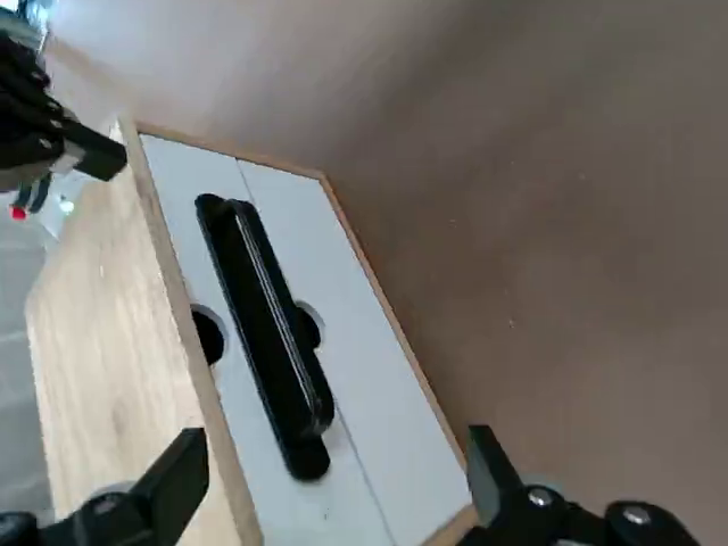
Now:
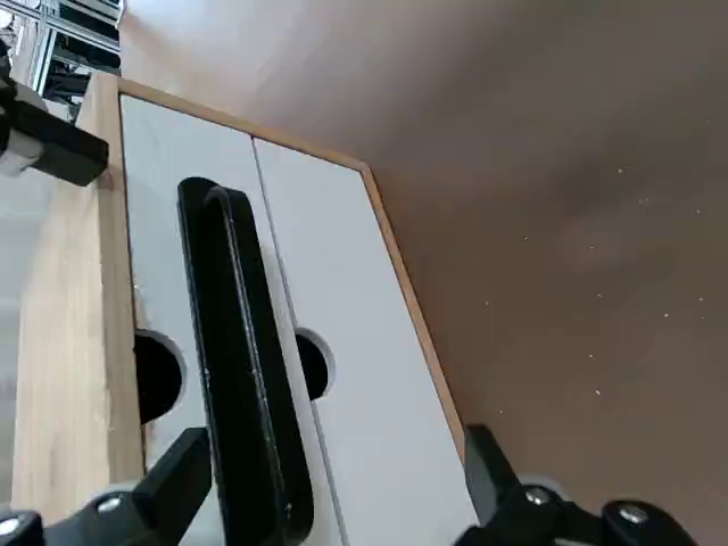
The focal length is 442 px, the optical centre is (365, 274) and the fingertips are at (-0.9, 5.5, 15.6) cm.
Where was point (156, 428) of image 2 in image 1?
[217, 368]
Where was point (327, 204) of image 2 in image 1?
[299, 208]
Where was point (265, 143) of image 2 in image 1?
[247, 163]
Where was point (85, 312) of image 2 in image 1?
[144, 297]
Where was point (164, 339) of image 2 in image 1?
[209, 312]
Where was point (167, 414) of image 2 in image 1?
[221, 359]
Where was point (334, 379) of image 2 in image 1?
[325, 335]
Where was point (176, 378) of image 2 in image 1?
[220, 338]
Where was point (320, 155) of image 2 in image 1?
[287, 169]
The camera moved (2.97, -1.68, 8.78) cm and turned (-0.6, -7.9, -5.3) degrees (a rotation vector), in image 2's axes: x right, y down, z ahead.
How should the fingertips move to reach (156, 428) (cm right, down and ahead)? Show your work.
In image 1: (217, 368)
Lens distortion: small
Corrected for the turn = (217, 368) rotated by (0.6, 7.9, 5.3) degrees = (275, 349)
Disparity in x = 275 − 156 = 119 px
Pixels from centre = 275 − 365 = -90 px
Depth = (focal length × move right − pixels from centre × move ahead) / disparity = (442 × 2.97 − (-90) × 8.78) / 119 = (1312.74 − (-790.2)) / 119 = 2102.94 / 119 = 17.7 cm
Right of the camera = (x − centre x) × depth / focal length = (156 − 365) × 17.7 / 442 = -8.4 cm
Down from the camera = (y − centre y) × depth / focal length = (428 − 274) × 17.7 / 442 = 6.2 cm
Offset = (right, down, depth) − fingertips = (-8.4, 6.2, 17.7) − (-0.9, 5.5, 15.6) = (-7.5, 0.7, 2.1) cm
Would the fingertips close on that exact spot? no
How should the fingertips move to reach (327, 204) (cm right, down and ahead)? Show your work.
In image 1: (299, 208)
Lens distortion: small
Corrected for the turn = (299, 208) rotated by (0.6, 7.9, 5.3) degrees = (367, 201)
Disparity in x = 367 − 327 = 40 px
Pixels from centre = 367 − 365 = 2 px
Depth = (focal length × move right − pixels from centre × move ahead) / disparity = (442 × 2.97 − 2 × 8.78) / 40 = (1312.74 − 17.56) / 40 = 1295.18 / 40 = 32.4 cm
Right of the camera = (x − centre x) × depth / focal length = (327 − 365) × 32.4 / 442 = -2.8 cm
Down from the camera = (y − centre y) × depth / focal length = (204 − 274) × 32.4 / 442 = -5.1 cm
Offset = (right, down, depth) − fingertips = (-2.8, -5.1, 32.4) − (-0.9, 5.5, 15.6) = (-1.9, -10.6, 16.8) cm
Would the fingertips close on that exact spot? no
